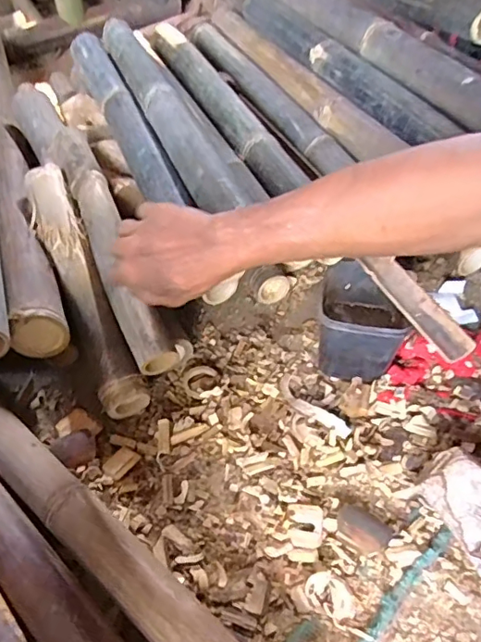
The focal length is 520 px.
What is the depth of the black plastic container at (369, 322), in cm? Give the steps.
Opposite edges: (350, 261), (350, 380)
Actual span ≈ 15.7 cm
Span in the image = 380 - 261 = 119 px
Distance = focal length * actual span / span in the image = 520 * 15.7 / 119 = 68.6 cm
